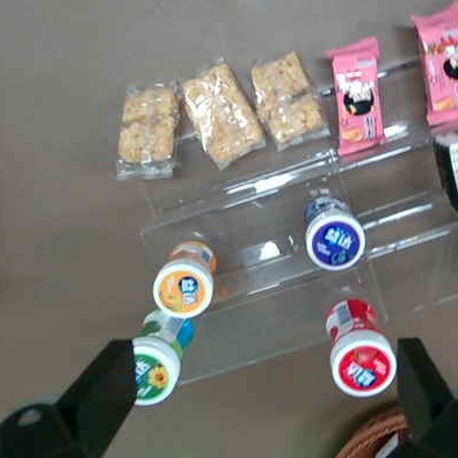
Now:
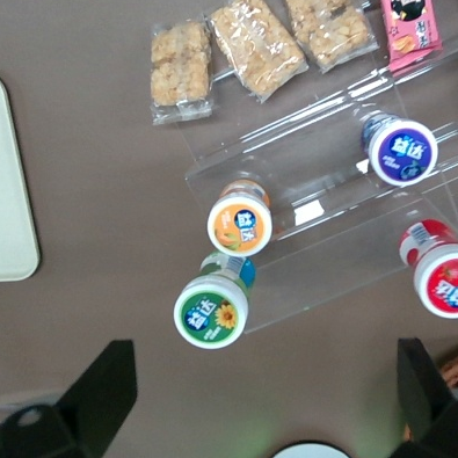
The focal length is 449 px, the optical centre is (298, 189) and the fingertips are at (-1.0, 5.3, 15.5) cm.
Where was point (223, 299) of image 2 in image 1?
[156, 362]
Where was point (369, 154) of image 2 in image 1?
[305, 238]
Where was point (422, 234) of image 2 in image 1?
[345, 314]
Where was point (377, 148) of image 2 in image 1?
[312, 235]
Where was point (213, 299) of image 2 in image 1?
[148, 361]
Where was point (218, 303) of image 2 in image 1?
[152, 364]
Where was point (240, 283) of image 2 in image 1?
[176, 345]
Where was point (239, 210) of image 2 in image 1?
[183, 276]
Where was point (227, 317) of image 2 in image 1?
[159, 378]
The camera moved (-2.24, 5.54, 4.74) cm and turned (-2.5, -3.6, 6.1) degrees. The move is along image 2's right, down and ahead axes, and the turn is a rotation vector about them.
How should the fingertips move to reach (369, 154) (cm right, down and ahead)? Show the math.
In image 1: (305, 238)
Lens distortion: small
With the camera's turn undone = (305, 238) rotated by (2.5, 3.6, -6.1) degrees = (337, 216)
Parallax in y = 216 - 154 = 62 px
Pixels from centre = 216 - 189 = 27 px
Depth = (focal length × move down - pixels from centre × move ahead) / parallax = (449 × 5.54 - 27 × 4.74) / 62 = (2487.46 - 127.98) / 62 = 2359.48 / 62 = 38.1 cm
Right of the camera = (x - centre x) × depth / focal length = (369 - 298) × 38.1 / 449 = 6.0 cm
Down from the camera = (y - centre y) × depth / focal length = (154 - 189) × 38.1 / 449 = -3.0 cm
From the fingertips = (right, down, depth) - fingertips = (6.0, -3.0, 38.1) - (-1.0, 5.3, 15.5) = (7.0, -8.3, 22.6) cm
If I closed now, would that point be between the fingertips? no
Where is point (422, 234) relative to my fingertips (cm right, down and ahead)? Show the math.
In image 1: (345, 314)
Lens distortion: small
With the camera's turn undone = (345, 314) rotated by (2.5, 3.6, -6.1) degrees = (385, 287)
Parallax in y = 287 - 234 = 53 px
Pixels from centre = 287 - 189 = 98 px
Depth = (focal length × move down - pixels from centre × move ahead) / parallax = (449 × 5.54 - 98 × 4.74) / 53 = (2487.46 - 464.52) / 53 = 2022.94 / 53 = 38.2 cm
Right of the camera = (x - centre x) × depth / focal length = (422 - 298) × 38.2 / 449 = 10.5 cm
Down from the camera = (y - centre y) × depth / focal length = (234 - 189) × 38.2 / 449 = 3.8 cm
From the fingertips = (right, down, depth) - fingertips = (10.5, 3.8, 38.2) - (-1.0, 5.3, 15.5) = (11.5, -1.5, 22.7) cm
If I closed now, would that point be between the fingertips? no
